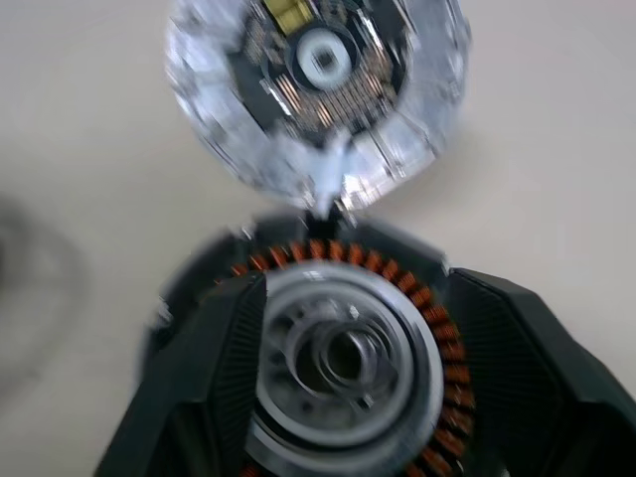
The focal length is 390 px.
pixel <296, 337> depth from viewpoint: 10.1 cm
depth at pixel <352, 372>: 9.8 cm
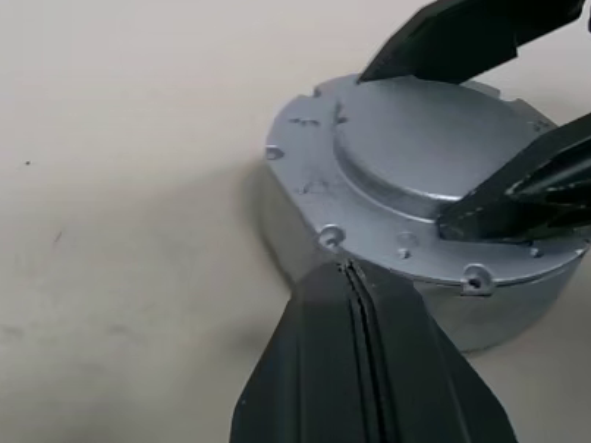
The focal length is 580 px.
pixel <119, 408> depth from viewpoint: 13.3 cm
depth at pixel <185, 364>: 14.3 cm
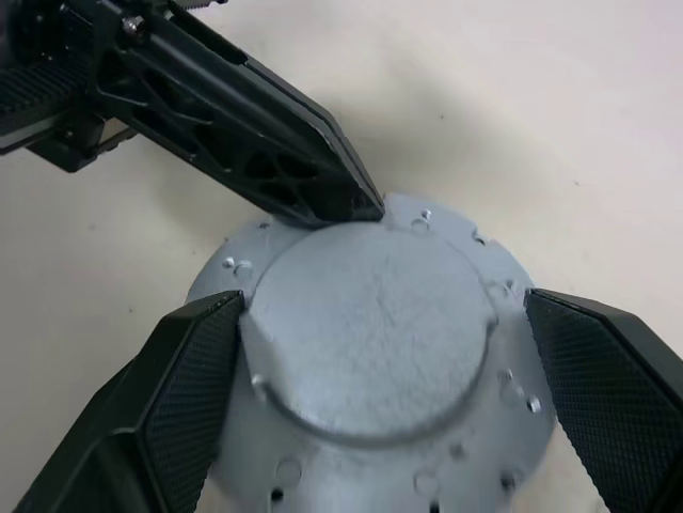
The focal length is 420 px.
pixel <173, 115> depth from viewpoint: 9.7 cm
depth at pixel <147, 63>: 9.1 cm
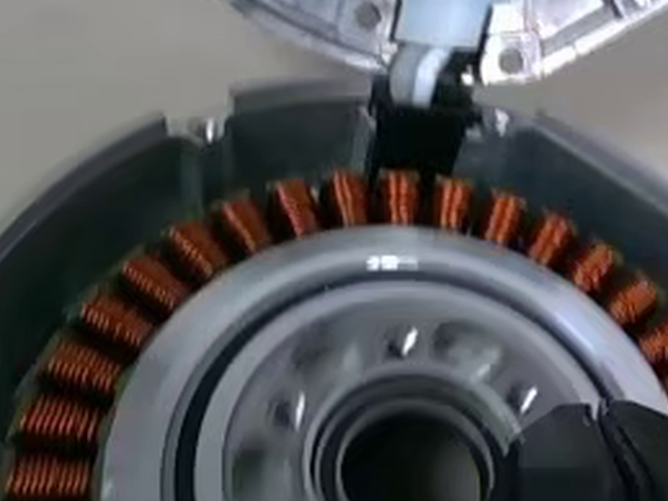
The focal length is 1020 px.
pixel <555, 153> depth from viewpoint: 11.7 cm
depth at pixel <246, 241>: 11.1 cm
